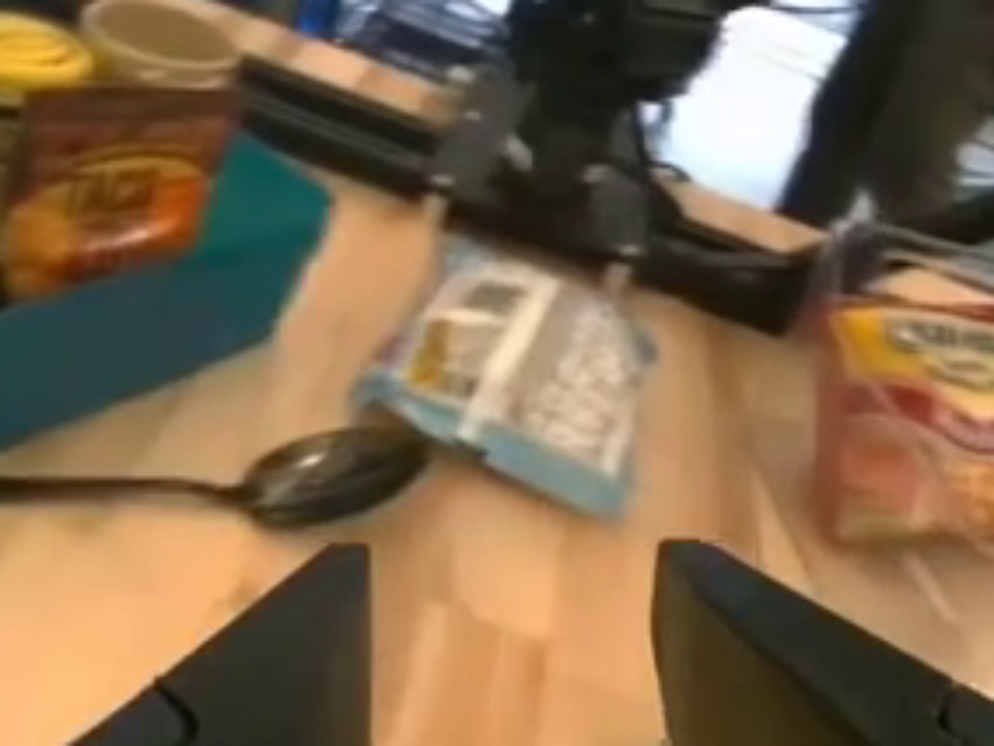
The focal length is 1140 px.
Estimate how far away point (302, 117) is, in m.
0.642
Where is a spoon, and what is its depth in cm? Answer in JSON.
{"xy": [344, 471], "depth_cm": 39.6}
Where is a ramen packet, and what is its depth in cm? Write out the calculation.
Location: (509, 369)
Opposite edges: (409, 317), (634, 423)
Apparent size = √((634 - 409)² + (423 - 317)²) = 249 px
True size ≈ 10.3 cm
Distance from the camera = focal length × true size / apparent size = 1140 × 10.3 / 249 = 47.2 cm
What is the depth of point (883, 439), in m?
0.487
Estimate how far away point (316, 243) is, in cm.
45.9
